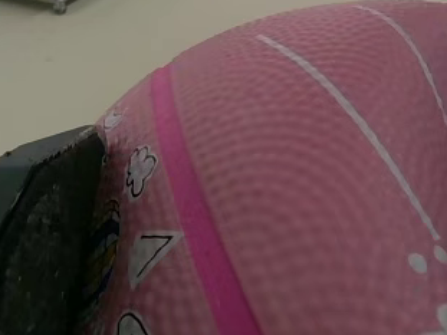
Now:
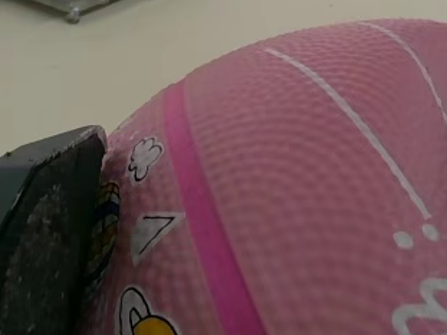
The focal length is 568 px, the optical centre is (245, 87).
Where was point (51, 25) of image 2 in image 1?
[39, 18]
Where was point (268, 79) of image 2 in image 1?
moved
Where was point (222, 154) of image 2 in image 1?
moved
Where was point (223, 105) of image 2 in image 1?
moved
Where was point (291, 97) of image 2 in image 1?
moved
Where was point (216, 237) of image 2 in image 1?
moved
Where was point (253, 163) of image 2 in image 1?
moved
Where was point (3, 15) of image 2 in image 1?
out of view
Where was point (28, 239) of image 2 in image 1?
on the gripper
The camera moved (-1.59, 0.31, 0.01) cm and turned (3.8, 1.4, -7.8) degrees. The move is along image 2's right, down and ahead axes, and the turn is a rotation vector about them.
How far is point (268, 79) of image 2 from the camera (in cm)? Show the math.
Same point in image 1: it moved, so can't triangulate
Depth by eye ≈ 9.8 cm
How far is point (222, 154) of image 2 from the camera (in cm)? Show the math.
Same point in image 1: it moved, so can't triangulate
Depth by eye ≈ 8.6 cm
